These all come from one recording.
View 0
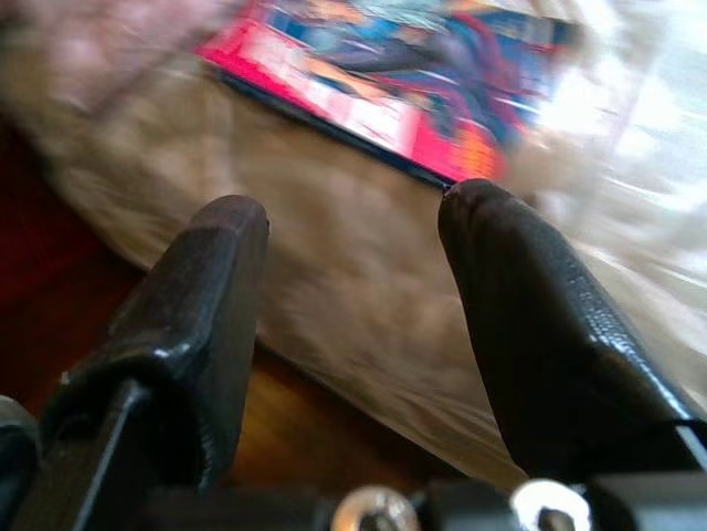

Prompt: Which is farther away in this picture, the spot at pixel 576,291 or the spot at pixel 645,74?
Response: the spot at pixel 645,74

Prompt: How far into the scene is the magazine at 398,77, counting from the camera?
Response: 290 millimetres

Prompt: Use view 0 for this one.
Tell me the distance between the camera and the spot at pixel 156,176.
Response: 322 millimetres

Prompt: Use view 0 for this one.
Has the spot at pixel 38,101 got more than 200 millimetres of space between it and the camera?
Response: yes

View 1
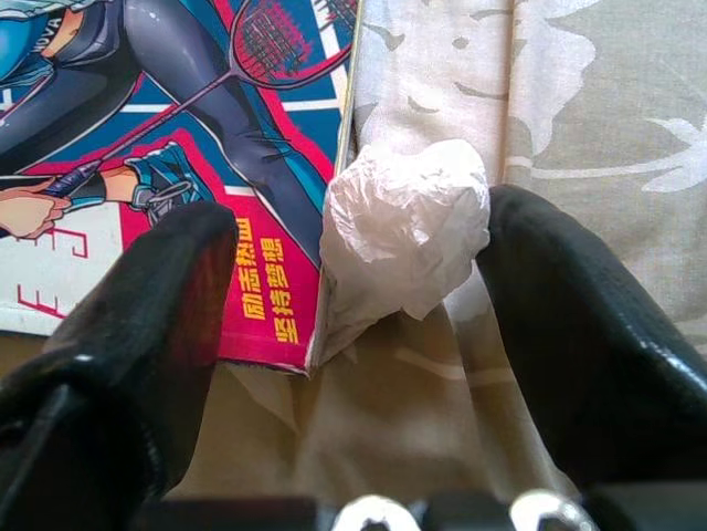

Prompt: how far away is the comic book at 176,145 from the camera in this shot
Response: 132 millimetres

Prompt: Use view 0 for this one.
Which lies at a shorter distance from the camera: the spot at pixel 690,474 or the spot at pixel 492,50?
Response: the spot at pixel 690,474

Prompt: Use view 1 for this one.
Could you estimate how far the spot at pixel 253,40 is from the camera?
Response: 136 millimetres

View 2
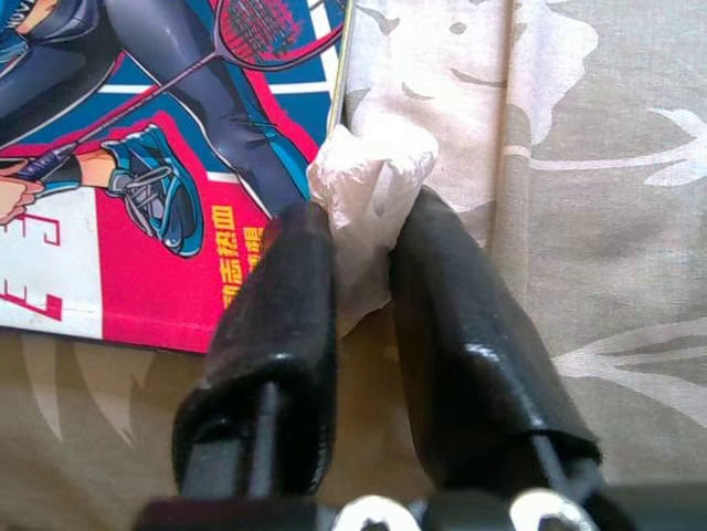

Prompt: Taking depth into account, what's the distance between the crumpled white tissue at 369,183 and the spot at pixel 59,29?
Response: 116 millimetres

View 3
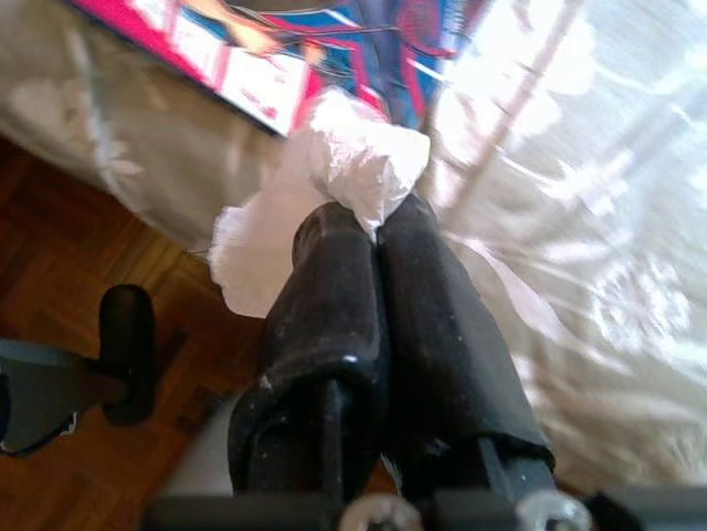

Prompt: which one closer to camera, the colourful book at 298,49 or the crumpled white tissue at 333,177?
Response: the crumpled white tissue

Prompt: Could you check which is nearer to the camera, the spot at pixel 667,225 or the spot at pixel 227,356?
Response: the spot at pixel 667,225

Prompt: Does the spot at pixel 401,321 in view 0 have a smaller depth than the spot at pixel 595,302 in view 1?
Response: no

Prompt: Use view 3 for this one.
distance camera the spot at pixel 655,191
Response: 306 millimetres

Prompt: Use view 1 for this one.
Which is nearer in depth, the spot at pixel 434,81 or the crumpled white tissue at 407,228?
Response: the crumpled white tissue at 407,228

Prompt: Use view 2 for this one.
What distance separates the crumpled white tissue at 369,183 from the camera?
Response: 101 millimetres

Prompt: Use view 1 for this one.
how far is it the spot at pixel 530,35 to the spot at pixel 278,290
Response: 108 millimetres

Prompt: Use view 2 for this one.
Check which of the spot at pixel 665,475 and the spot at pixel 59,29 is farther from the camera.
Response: the spot at pixel 59,29

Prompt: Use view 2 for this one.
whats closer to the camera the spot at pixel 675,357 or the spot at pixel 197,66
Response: the spot at pixel 675,357

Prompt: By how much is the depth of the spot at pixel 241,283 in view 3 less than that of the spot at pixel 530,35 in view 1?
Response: 23 millimetres

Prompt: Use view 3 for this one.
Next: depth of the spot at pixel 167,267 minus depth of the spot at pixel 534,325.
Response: 386 millimetres

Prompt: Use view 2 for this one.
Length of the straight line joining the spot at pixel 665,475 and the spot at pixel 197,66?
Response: 159 millimetres

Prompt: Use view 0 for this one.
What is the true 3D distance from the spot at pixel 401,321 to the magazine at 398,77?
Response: 158 millimetres

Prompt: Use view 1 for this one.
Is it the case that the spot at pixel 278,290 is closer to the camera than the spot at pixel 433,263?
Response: no

